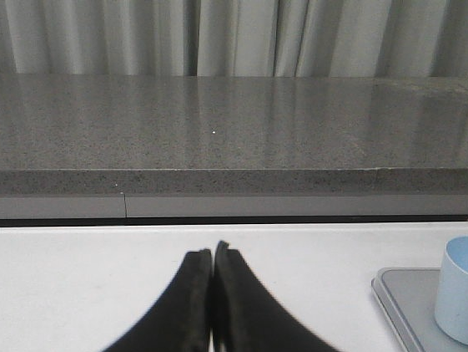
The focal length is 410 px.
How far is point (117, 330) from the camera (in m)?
0.443
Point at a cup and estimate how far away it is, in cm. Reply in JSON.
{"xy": [456, 303], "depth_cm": 37.6}
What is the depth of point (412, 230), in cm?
62.9
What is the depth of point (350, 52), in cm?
118.5
